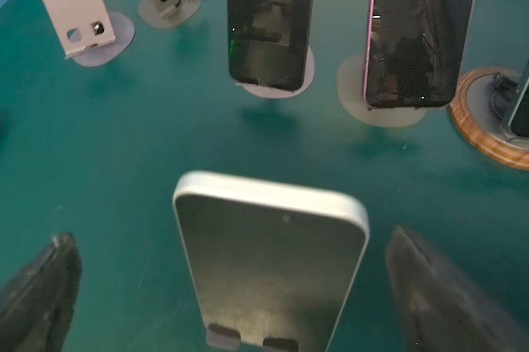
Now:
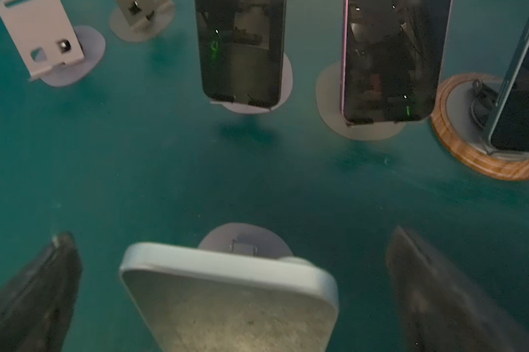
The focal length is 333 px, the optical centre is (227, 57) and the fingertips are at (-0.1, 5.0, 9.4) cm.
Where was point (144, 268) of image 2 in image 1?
[196, 193]
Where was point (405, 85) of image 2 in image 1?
[427, 72]
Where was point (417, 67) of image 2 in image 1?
[440, 53]
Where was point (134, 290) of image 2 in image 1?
[183, 219]
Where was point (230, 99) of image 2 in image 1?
[255, 82]
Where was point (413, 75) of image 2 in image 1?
[436, 61]
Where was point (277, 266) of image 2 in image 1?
[314, 197]
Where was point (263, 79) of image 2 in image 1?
[287, 63]
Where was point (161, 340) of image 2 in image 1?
[198, 280]
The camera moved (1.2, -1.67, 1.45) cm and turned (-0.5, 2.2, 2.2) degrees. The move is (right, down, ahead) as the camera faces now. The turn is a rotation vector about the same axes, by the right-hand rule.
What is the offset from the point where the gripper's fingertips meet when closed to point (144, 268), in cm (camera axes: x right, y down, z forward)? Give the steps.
Same point in image 1: (196, 193)
Lens distortion: small
Without the rotation = (196, 193) rotated by (0.5, -2.2, -2.2) degrees = (188, 191)
Parallax in y = 191 - 268 = -77 px
Pixels from centre = 191 - 57 = 134 px
Depth = (focal length × move down - pixels from centre × move ahead) / parallax = (333 × (-1.67) - 134 × 1.45) / (-77) = (-556.11 - 194.3) / (-77) = -750.41 / (-77) = 9.7 cm
Right of the camera ≈ -2.5 cm
Down from the camera ≈ 5.8 cm
Offset = (right, down, depth) - fingertips = (-2.5, 5.8, 9.7) - (-0.1, 5.0, 9.4) = (-2.4, 0.8, 0.3) cm
Would the fingertips close on that exact spot? maybe
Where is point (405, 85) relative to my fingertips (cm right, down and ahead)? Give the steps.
Same point in image 1: (427, 72)
Lens distortion: small
Without the rotation = (427, 72) rotated by (0.5, -2.2, -2.2) degrees = (410, 62)
Parallax in y = 62 - 85 = -23 px
Pixels from centre = 62 - 57 = 5 px
Depth = (focal length × move down - pixels from centre × move ahead) / parallax = (333 × (-1.67) - 5 × 1.45) / (-23) = (-556.11 - 7.25) / (-23) = -563.36 / (-23) = 24.5 cm
Right of the camera = (x - centre x) × depth / focal length = (405 - 227) × 24.5 / 333 = 13.1 cm
Down from the camera = (y - centre y) × depth / focal length = (85 - 57) × 24.5 / 333 = 2.1 cm
Offset = (right, down, depth) - fingertips = (13.1, 2.1, 24.5) - (-0.1, 5.0, 9.4) = (13.2, -2.9, 15.1) cm
Would the fingertips close on that exact spot? no
